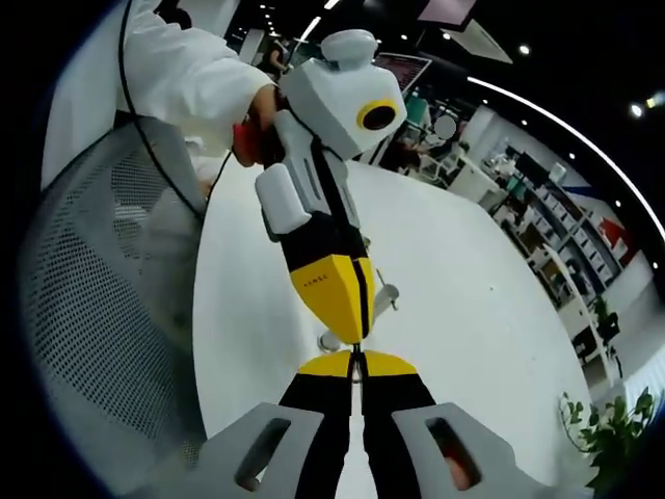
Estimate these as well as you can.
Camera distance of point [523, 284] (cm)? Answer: 59.5 centimetres
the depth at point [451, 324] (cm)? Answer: 32.1 centimetres
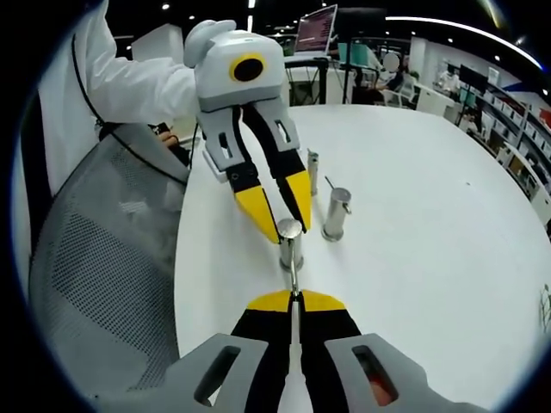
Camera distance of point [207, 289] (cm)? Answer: 17.3 centimetres
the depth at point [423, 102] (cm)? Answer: 208.1 centimetres
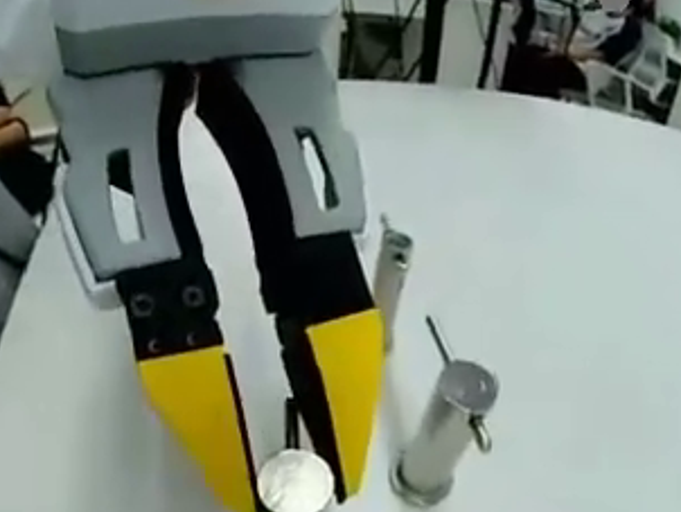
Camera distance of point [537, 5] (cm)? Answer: 199.9 centimetres
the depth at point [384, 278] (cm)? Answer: 20.1 centimetres
